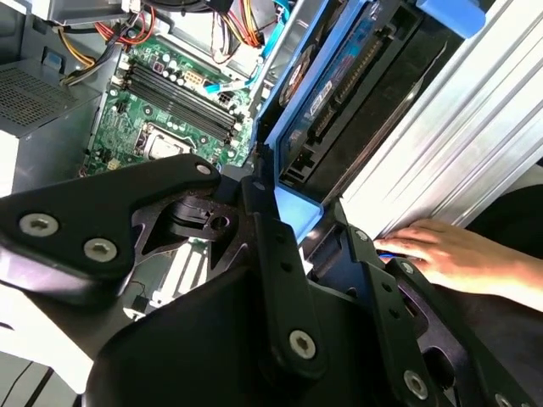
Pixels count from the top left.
- Does the gap between the lens and the spot at 36,381 exceed 800 mm?
- yep
- Estimate the true distance between the spot at 36,381 and the spot at 168,148.
- about 1226 mm
- How much farther from the viewer is the spot at 156,30 than the spot at 213,281?
- about 290 mm
